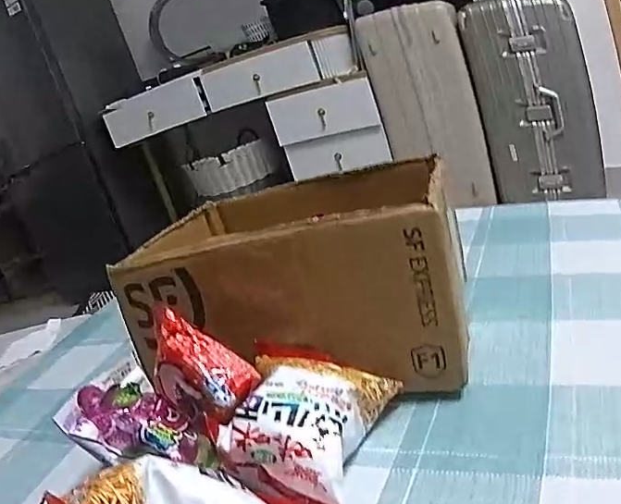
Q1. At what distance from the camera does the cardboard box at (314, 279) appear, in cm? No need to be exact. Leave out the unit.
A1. 32

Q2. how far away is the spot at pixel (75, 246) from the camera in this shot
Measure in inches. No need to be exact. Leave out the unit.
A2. 101

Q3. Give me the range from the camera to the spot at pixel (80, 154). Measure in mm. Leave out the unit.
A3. 2329

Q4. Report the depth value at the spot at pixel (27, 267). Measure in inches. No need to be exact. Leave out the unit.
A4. 110

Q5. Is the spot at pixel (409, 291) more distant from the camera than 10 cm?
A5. yes

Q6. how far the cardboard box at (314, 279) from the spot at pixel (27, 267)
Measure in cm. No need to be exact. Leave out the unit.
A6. 289

